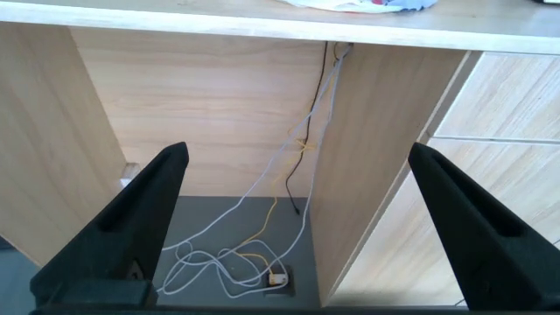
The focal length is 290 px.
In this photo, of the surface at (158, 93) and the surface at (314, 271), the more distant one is the surface at (314, 271).
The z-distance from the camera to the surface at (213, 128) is 101.4 cm.
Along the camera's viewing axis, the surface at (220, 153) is 110.1 cm out.
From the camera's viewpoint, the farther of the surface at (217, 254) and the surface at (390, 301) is the surface at (217, 254).
